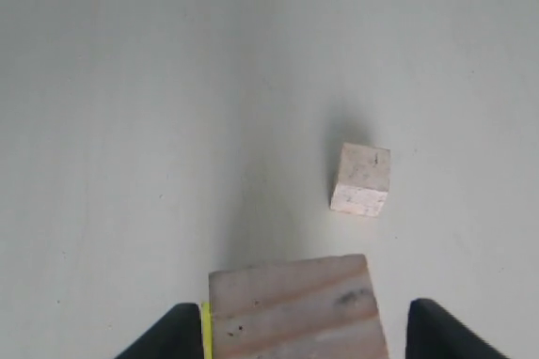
gripper to the small cube at 360,192: go left or go right? Right
how far in front of the tool tip is the small cube at 360,192, along the approach
In metres, please. Approximately 0.229 m
